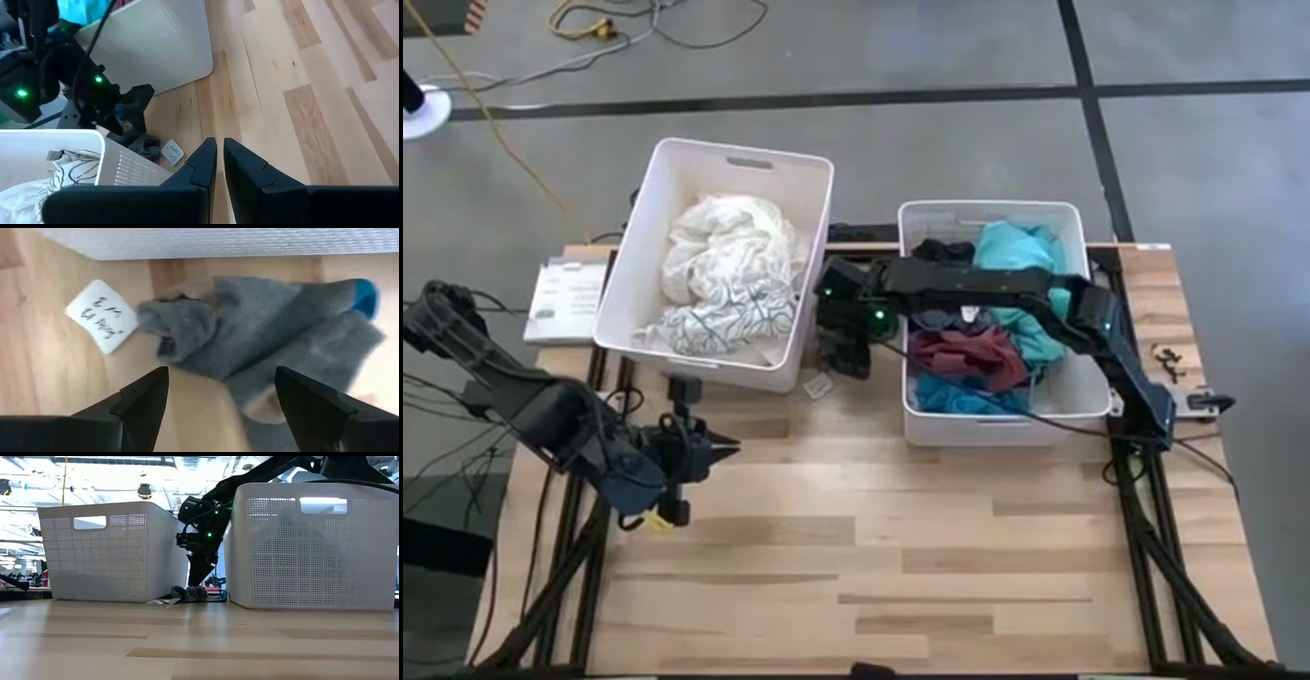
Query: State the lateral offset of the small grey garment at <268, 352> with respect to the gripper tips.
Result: Right: 3.4 centimetres.
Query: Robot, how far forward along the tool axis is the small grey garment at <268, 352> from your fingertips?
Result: 2.9 centimetres.
